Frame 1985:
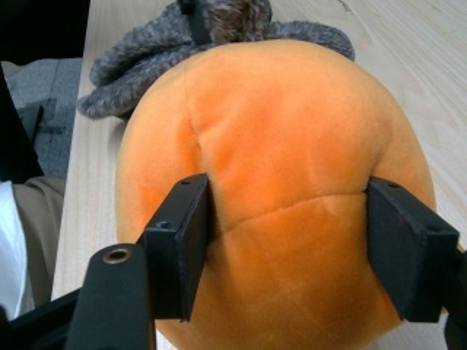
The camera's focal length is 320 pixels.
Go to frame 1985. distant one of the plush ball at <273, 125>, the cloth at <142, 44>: the cloth
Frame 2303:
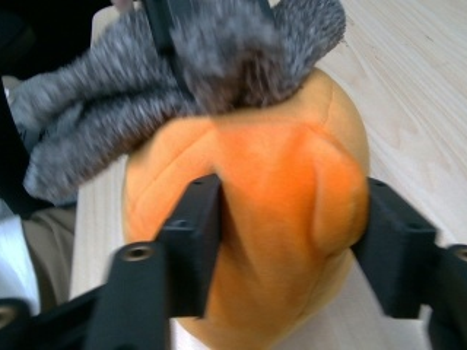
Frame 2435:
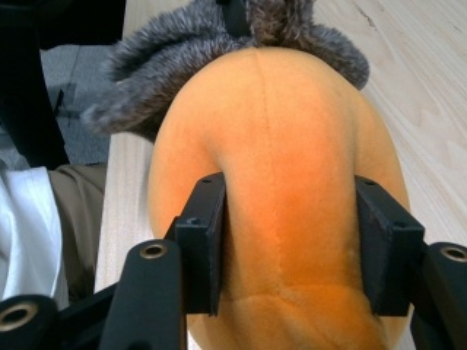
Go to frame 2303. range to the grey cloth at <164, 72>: 0.117 m
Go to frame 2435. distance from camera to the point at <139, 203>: 0.216 m
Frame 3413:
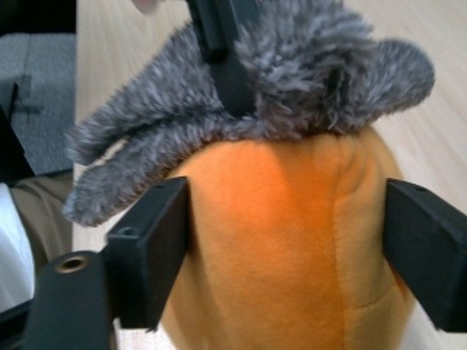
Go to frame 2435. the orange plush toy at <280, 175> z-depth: 0.083 m
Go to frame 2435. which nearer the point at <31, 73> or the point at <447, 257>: the point at <447, 257>
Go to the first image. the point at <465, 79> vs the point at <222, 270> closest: the point at <222, 270>
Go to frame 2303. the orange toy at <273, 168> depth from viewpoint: 0.102 m
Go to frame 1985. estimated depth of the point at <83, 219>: 0.193 m
